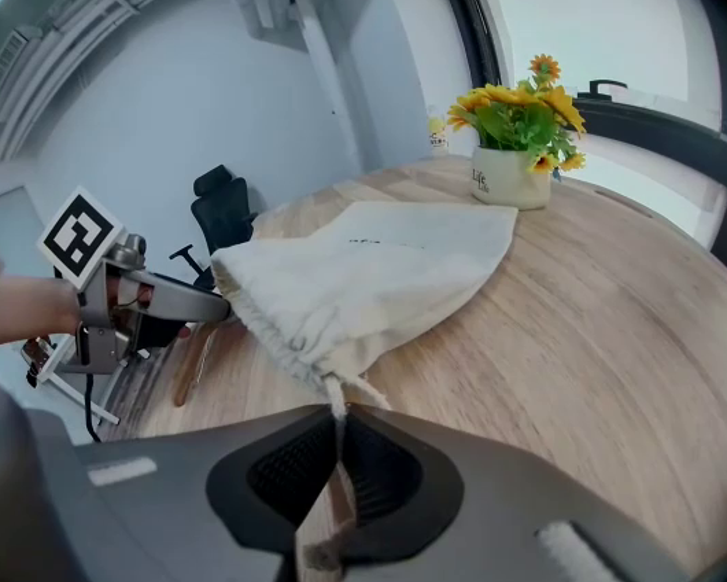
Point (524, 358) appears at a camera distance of 101 millimetres.
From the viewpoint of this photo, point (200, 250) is 1616 millimetres away.
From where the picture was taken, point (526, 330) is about 114 millimetres away.
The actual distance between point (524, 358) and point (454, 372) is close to 43 millimetres.
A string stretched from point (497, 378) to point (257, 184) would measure 1958 millimetres.
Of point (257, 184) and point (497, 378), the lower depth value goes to point (497, 378).
